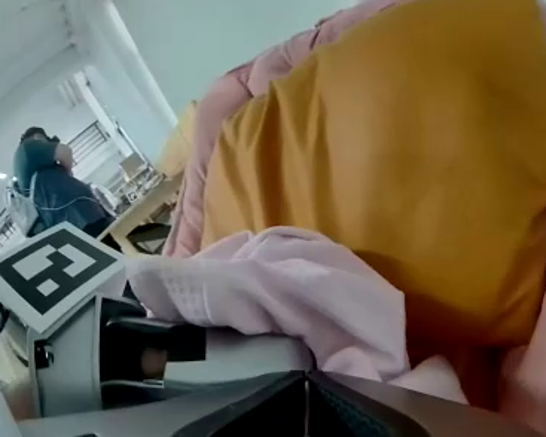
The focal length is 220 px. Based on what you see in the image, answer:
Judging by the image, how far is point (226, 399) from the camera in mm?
67

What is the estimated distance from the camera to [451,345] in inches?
5.67

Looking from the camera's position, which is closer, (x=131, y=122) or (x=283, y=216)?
(x=283, y=216)

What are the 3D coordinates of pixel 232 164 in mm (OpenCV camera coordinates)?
(-58, -79, 332)

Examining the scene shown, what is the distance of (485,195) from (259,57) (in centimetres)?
52.7

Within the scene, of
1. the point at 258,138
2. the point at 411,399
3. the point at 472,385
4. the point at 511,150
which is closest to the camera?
the point at 411,399

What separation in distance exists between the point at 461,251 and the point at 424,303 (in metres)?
0.05

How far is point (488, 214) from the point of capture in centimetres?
10.7

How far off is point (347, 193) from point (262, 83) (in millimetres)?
375

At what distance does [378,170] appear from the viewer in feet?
0.54

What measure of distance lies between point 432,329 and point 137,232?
1.49 metres

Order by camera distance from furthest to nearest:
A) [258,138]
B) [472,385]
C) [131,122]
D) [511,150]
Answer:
1. [131,122]
2. [258,138]
3. [472,385]
4. [511,150]

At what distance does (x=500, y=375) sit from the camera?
10.4 centimetres

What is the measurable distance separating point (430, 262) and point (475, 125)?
0.337ft

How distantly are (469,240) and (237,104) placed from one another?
0.49 m

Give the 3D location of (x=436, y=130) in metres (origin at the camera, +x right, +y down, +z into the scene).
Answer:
(0.111, -0.067, 0.131)

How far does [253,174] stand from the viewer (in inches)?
10.96

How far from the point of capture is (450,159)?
0.12m

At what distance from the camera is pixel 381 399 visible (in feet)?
0.19

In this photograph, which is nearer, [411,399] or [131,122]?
[411,399]

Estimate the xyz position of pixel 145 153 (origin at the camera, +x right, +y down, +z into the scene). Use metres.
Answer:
(-1.637, -0.854, 2.792)

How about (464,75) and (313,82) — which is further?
(313,82)

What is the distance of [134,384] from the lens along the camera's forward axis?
94mm
